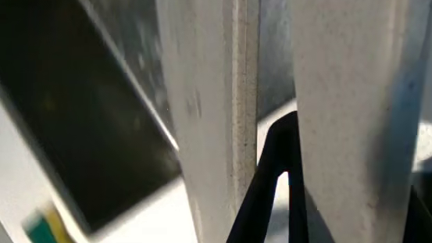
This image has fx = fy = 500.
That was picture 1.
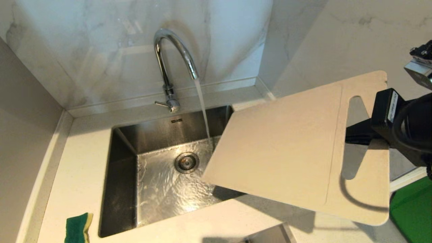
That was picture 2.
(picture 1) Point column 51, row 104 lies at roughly 78 centimetres from the camera.
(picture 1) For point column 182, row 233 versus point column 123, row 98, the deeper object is point column 123, row 98.
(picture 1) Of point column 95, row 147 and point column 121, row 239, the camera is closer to point column 121, row 239.
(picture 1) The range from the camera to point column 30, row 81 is 78 centimetres.
